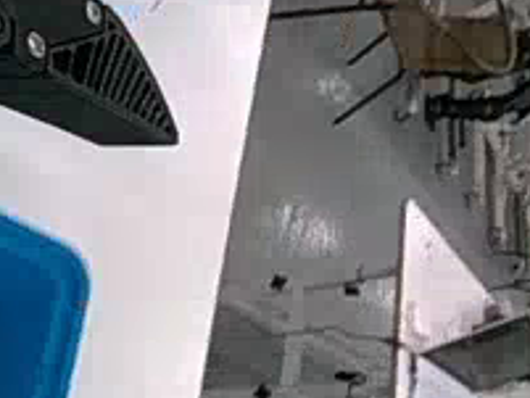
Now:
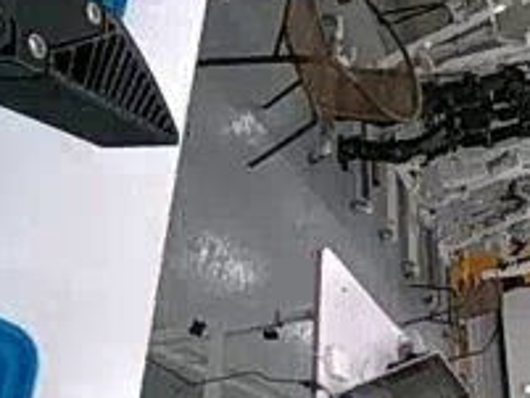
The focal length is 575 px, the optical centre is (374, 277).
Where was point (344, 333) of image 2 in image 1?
[427, 291]
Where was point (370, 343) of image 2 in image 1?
[454, 303]
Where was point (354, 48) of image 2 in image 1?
[443, 0]
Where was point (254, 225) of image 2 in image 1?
[338, 184]
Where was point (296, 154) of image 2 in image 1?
[381, 111]
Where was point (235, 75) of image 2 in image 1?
[318, 27]
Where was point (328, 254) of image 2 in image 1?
[412, 210]
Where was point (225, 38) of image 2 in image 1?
out of view
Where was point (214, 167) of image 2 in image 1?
[299, 124]
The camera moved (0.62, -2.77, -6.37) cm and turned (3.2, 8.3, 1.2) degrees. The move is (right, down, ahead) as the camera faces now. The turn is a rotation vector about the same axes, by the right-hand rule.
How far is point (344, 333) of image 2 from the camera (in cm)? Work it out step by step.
Same point in image 1: (427, 291)
Lens distortion: small
Without the rotation = (427, 291) rotated by (-3.2, -8.3, -1.2) degrees = (344, 323)
Parallax in y = 323 − 333 = -10 px
Pixels from centre = 323 − 277 = 46 px
Depth = (focal length × move down − pixels from centre × move ahead) ÷ parallax = (575 × (-2.77) − 46 × (-6.37)) ÷ (-10) = (-1592.75 − (-293.02)) ÷ (-10) = -1299.73 ÷ (-10) = 130.0 cm
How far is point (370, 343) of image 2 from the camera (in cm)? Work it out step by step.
Same point in image 1: (454, 303)
Lens distortion: small
Without the rotation = (454, 303) rotated by (-3.2, -8.3, -1.2) degrees = (371, 334)
Parallax in y = 334 − 343 = -9 px, too small to triangulate
Estimated depth ≈ 145.8 cm
